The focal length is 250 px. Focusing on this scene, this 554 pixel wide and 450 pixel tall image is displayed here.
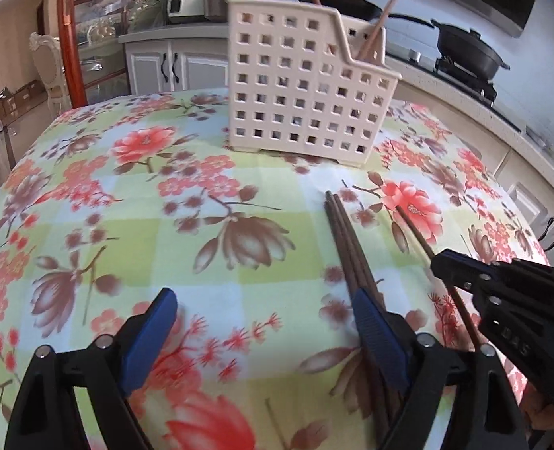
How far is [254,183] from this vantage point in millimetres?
207

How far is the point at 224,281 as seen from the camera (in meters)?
0.146

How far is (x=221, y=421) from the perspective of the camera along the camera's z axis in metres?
0.092

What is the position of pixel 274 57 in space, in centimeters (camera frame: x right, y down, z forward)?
(-0.1, -13.2, 16.2)

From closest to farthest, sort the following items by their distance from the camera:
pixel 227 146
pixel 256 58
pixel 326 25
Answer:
pixel 326 25 < pixel 256 58 < pixel 227 146

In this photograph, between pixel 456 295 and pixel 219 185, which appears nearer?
pixel 456 295

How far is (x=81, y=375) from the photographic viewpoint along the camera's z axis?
0.163 ft

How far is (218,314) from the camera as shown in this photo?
0.431 ft

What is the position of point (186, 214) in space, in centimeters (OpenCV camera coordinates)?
(-6.8, -0.8, 17.6)

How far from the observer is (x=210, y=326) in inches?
4.96

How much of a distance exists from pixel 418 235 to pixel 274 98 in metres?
0.171

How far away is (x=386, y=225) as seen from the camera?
0.638 ft

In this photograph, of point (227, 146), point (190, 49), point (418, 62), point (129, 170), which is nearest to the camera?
point (129, 170)

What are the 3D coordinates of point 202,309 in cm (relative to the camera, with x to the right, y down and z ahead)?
(-4.3, 4.9, 13.2)

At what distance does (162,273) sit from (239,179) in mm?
104

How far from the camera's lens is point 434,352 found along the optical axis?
0.207ft

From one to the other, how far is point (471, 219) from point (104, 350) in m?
0.334

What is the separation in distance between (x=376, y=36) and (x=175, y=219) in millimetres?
262

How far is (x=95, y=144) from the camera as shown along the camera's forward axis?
23.0 cm

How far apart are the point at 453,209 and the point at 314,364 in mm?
232

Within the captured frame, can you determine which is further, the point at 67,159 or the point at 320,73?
the point at 67,159

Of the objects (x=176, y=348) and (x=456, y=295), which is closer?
(x=176, y=348)

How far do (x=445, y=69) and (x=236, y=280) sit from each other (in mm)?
797
